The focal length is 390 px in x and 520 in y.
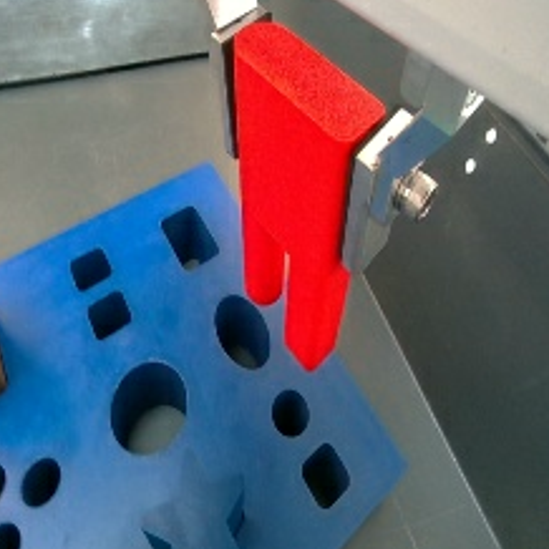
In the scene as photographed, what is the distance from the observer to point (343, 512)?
21.3cm

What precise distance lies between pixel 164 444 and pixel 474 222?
0.777 ft

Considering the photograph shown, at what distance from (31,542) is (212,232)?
0.172 m

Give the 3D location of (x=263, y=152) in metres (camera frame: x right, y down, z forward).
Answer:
(-0.004, -0.031, 0.132)

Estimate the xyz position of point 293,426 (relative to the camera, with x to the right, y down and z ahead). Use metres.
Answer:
(0.013, 0.077, 0.267)

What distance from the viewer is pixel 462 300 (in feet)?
0.900

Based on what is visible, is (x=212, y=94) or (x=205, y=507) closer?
(x=205, y=507)

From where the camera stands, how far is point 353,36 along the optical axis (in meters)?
0.347

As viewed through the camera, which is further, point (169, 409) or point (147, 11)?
point (147, 11)

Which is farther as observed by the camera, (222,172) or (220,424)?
(222,172)

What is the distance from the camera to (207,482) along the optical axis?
16.6 cm

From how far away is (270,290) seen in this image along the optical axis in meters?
0.192

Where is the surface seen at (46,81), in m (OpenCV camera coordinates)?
(-0.252, -0.160, 0.432)

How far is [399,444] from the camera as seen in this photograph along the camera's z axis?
28.5cm

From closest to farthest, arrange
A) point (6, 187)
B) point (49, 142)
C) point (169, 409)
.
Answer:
point (169, 409) < point (6, 187) < point (49, 142)

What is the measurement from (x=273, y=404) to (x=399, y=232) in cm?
15.5

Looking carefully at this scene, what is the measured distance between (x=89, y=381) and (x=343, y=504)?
0.155 meters

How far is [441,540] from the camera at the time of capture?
25.8 cm

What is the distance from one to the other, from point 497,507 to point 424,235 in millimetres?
149

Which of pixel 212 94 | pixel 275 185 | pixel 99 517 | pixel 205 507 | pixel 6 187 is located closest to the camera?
pixel 275 185

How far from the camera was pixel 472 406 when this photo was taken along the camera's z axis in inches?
10.70

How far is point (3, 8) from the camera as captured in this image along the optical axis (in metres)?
0.409

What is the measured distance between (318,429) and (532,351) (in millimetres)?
136
